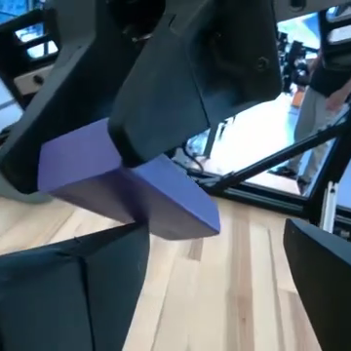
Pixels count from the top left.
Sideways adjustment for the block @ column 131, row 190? left by 26 mm
